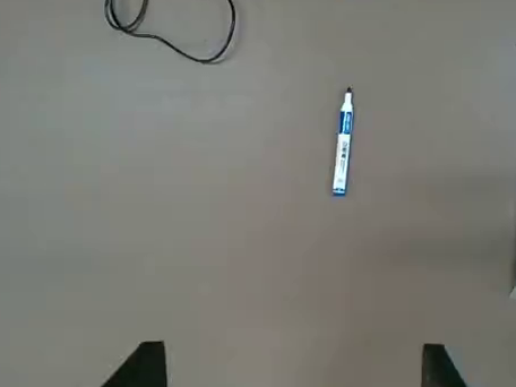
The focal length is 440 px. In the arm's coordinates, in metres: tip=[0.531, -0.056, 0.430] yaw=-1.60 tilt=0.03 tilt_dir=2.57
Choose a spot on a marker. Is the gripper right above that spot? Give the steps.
Marker: at (346, 110)
Spot straight below the gripper: (324, 196)
Offset right in the picture: about 0.030 m
Offset up in the picture: about 0.111 m
Picture right, in the arm's axes = (cos(yaw), sin(yaw)) = (cos(-1.60), sin(-1.60)) = (-0.029, -1.000)
Picture up, in the arm's axes = (-sin(yaw), cos(yaw)) = (1.000, -0.029)
Move = offset right * picture right + offset up * picture up = 0.030 * (-0.029, -1.000) + 0.111 * (1.000, -0.029) = (0.110, -0.033) m
Target = tip + move = (0.531, -0.056) + (0.110, -0.033) = (0.641, -0.089) m
Distance to move = sqrt(0.110^2 + (-0.033)^2) = 0.115 m
Lined up (within 0.02 m)? 0.115 >= 0.02, so no
